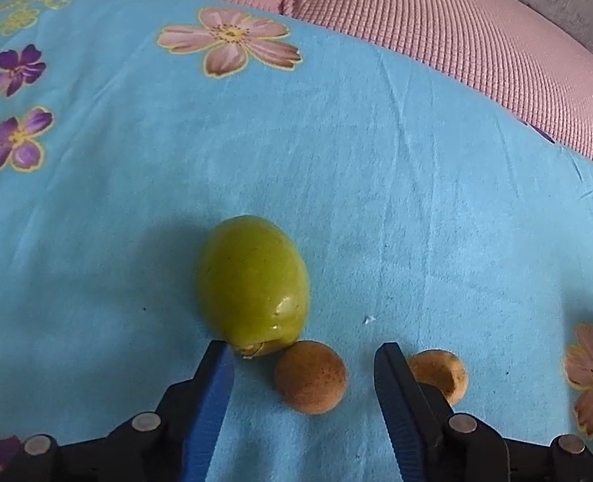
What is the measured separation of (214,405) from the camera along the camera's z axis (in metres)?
0.09

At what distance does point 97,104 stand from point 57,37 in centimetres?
8.2

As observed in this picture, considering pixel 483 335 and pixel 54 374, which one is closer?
pixel 54 374

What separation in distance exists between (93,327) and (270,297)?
6.6 centimetres

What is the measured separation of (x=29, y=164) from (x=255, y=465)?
15.9 cm

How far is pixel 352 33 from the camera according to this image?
307 millimetres

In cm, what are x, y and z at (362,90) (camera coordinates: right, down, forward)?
(4.0, -9.2, 21.7)

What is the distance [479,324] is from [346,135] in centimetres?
11.7

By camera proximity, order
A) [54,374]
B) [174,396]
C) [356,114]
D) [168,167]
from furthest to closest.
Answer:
[356,114]
[168,167]
[54,374]
[174,396]

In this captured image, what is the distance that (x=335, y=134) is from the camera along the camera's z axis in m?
0.19

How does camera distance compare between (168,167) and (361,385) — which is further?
(168,167)

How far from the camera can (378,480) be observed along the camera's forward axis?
0.12m

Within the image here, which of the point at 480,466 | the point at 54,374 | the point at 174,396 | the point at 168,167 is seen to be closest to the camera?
the point at 480,466

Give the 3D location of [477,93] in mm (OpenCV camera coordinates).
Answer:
(144, -120, 263)

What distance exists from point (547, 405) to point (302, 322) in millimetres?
138

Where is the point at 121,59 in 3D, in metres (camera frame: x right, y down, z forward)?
(-0.100, -0.105, 0.182)

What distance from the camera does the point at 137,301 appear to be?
130 mm

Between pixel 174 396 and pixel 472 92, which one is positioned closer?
pixel 174 396

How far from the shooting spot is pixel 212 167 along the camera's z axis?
16.5cm

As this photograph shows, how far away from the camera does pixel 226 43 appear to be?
208mm

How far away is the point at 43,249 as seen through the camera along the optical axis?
0.13 meters

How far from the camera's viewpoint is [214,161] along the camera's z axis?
16.7cm

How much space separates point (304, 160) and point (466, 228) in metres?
0.09
